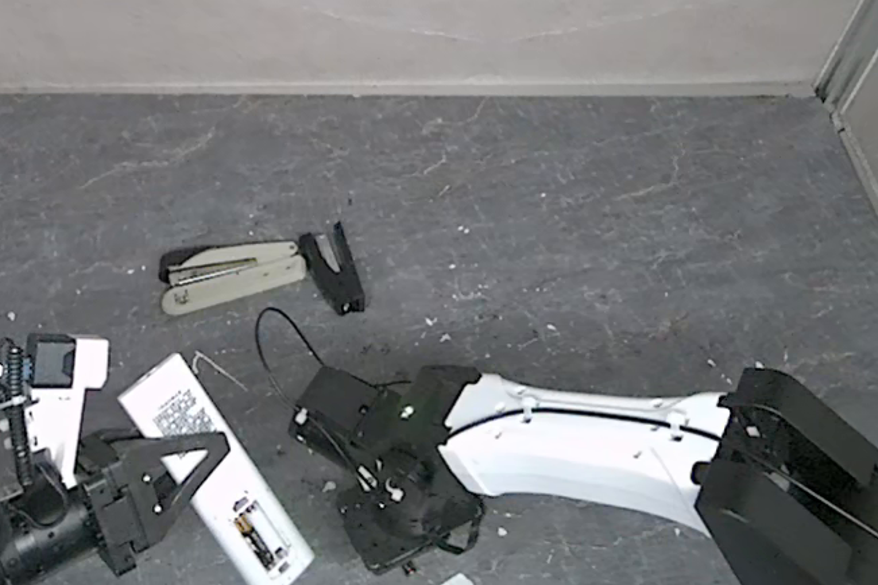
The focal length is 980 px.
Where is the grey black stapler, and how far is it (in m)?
(198, 275), 1.036 m
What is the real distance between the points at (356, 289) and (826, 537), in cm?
58.0
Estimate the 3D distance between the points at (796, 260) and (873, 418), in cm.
18.5
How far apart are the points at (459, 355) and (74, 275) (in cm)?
41.7
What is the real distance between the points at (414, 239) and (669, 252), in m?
0.28
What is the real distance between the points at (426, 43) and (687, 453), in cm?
77.1
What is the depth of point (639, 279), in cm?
105.7
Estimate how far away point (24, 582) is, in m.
0.59
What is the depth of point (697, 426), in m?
0.52
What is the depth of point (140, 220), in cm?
110.8
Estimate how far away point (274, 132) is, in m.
1.19
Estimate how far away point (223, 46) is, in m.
1.20
